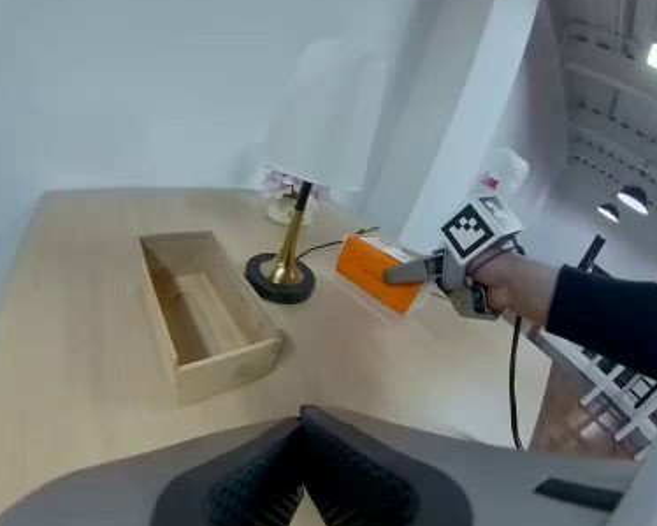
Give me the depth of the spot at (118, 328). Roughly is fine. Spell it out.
twenty-six centimetres
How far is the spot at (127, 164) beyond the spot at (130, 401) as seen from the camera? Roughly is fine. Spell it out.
thirty-six centimetres
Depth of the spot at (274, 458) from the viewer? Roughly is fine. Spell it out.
seven centimetres
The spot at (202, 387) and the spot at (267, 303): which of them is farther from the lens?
the spot at (267, 303)
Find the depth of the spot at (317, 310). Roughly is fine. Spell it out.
forty-four centimetres
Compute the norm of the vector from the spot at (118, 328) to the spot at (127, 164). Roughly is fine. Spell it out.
fifty-two centimetres
